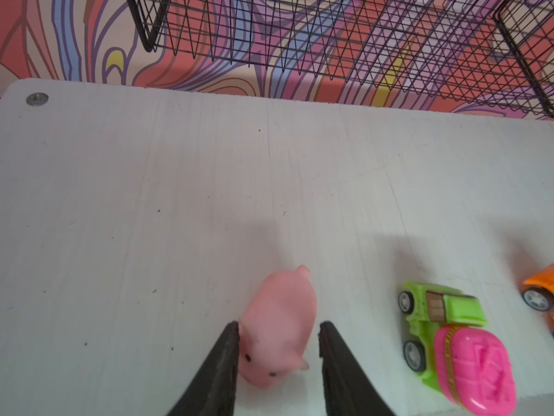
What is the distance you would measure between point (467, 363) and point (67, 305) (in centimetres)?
17.6

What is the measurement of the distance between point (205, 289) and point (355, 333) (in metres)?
0.081

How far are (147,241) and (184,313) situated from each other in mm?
42

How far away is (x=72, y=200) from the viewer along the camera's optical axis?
13.0cm

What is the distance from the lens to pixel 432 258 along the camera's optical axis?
14.8 centimetres

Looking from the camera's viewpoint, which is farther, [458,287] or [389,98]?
[389,98]

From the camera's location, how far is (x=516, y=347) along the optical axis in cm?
13.1

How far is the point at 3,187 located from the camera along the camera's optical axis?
0.128 metres

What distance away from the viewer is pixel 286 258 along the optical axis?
0.442 feet

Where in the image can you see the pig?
(279, 299)

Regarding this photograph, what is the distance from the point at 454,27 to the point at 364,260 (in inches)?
15.30

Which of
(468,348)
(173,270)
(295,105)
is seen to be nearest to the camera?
(468,348)

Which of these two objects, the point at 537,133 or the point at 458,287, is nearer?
the point at 458,287

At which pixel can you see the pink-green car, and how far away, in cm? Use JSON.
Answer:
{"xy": [456, 345], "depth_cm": 9.8}

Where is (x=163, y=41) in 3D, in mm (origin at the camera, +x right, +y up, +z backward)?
(-160, 221, -327)

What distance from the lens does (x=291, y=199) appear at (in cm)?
15.2

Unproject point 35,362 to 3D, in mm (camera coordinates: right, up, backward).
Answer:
(-101, -61, -100)

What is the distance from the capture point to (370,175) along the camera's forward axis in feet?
0.557

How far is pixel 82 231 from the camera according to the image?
124mm
